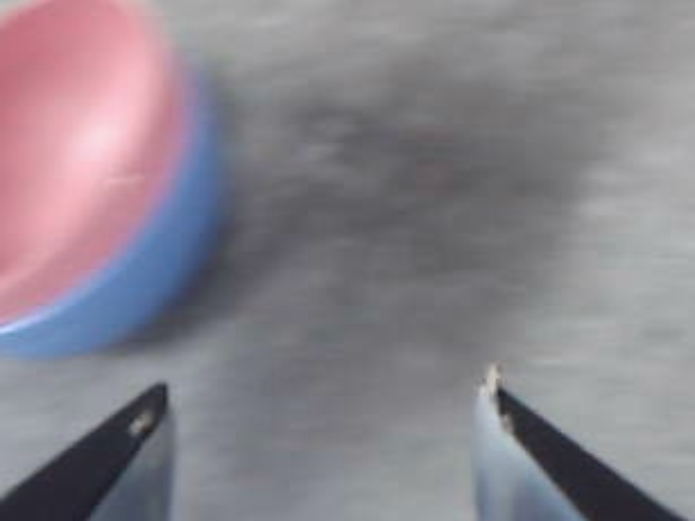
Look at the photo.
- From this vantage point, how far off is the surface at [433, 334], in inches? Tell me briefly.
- 14.7 inches.
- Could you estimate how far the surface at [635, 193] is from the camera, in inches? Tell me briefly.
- I'd say 14.5 inches.
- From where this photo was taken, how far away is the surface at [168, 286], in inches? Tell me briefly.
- 14.6 inches from the camera.
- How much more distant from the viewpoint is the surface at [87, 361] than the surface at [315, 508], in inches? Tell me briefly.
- 3.0 inches farther.
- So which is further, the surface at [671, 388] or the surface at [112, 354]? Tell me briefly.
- The surface at [112, 354] is the more distant one.
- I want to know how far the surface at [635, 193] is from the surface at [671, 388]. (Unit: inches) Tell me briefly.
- Approximately 3.0 inches.
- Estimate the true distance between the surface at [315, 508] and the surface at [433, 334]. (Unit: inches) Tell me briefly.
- They're about 2.9 inches apart.
